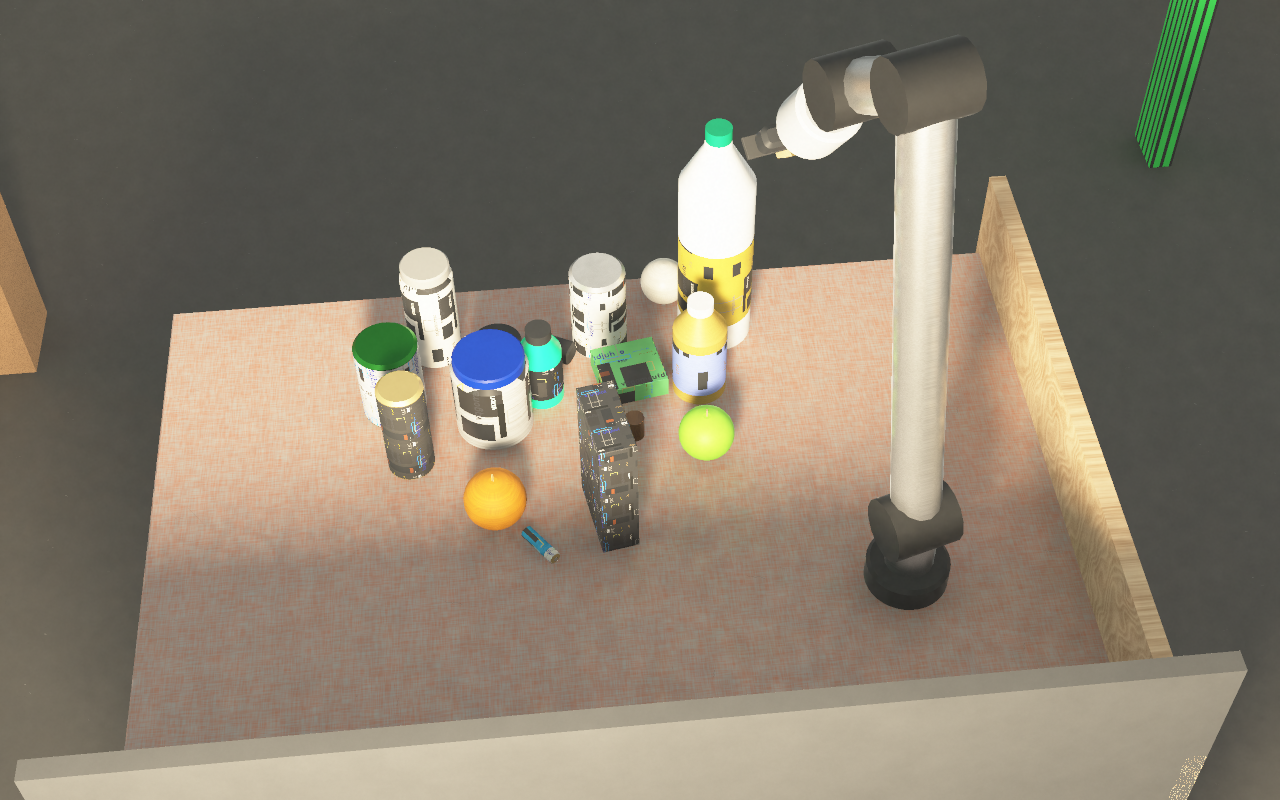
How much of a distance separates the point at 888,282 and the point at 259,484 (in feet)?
2.636

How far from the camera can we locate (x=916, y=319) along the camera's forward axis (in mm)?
1592

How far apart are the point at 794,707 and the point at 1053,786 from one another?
309 millimetres

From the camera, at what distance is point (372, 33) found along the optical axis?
3803mm

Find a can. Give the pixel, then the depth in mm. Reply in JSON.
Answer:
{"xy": [597, 302], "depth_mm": 1998}

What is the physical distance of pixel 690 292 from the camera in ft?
6.643

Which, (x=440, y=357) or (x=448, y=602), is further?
(x=440, y=357)

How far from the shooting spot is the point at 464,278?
3.303 metres

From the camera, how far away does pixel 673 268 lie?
210.1 cm

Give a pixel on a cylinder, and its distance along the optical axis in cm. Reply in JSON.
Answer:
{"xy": [636, 424], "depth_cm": 197.2}

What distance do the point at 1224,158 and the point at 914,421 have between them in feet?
6.919

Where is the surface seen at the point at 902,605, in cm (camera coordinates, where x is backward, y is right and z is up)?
(-182.8, 27.7, -21.7)

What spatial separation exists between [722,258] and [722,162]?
125 mm

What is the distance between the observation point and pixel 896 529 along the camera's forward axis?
1.746 meters

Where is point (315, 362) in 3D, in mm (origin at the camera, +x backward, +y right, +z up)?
(-2080, -390, 45)

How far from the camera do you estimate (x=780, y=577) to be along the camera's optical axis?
1.867 m

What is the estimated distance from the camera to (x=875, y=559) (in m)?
1.838

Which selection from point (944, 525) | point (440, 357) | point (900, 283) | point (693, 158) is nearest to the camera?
point (900, 283)

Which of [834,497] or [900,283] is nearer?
[900,283]
